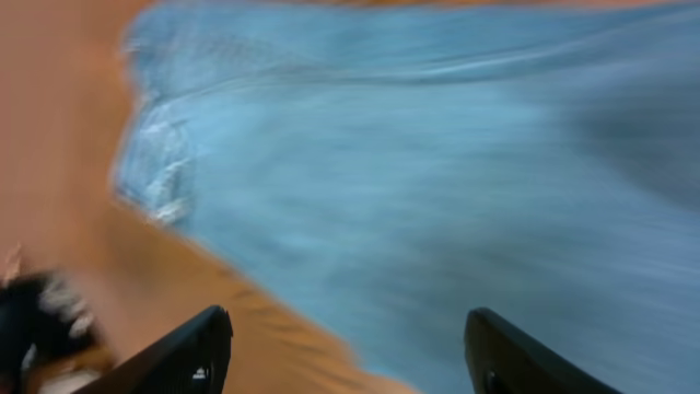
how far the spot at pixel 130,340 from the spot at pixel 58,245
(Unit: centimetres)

30.7 cm

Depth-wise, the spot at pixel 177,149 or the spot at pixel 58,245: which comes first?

the spot at pixel 177,149

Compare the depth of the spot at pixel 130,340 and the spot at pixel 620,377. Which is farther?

the spot at pixel 130,340

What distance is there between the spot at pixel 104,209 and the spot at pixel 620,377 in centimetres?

61.5 cm

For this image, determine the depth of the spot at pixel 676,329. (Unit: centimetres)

16.3 cm

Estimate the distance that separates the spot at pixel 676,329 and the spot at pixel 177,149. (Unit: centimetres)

43.5 cm

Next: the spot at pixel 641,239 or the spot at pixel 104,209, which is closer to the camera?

the spot at pixel 641,239

